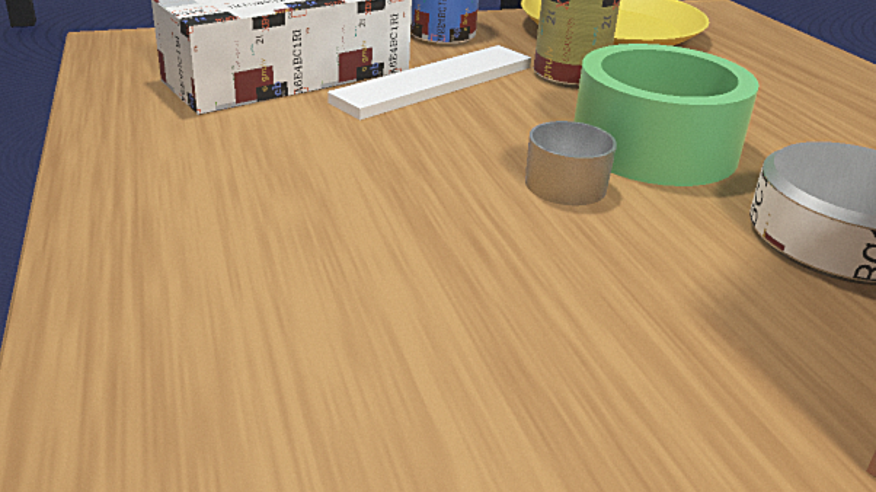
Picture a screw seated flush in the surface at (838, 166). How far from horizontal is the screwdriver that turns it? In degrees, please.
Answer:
90
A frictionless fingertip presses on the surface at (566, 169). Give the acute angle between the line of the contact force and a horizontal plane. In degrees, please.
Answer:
1
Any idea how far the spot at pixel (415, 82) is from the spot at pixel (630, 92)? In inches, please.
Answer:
6.3
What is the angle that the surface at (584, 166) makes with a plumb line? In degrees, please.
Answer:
1
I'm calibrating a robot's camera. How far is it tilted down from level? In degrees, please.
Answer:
33
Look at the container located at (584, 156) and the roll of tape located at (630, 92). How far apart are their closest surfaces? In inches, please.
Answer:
0.4
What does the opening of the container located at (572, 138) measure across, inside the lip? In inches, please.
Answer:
1.7
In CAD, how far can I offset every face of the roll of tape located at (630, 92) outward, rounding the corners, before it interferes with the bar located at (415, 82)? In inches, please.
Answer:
3.4
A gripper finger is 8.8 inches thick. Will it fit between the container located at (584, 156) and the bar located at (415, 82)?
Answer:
No
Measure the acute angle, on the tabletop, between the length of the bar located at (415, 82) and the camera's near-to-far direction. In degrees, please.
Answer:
45
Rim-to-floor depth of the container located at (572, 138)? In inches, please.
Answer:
0.8
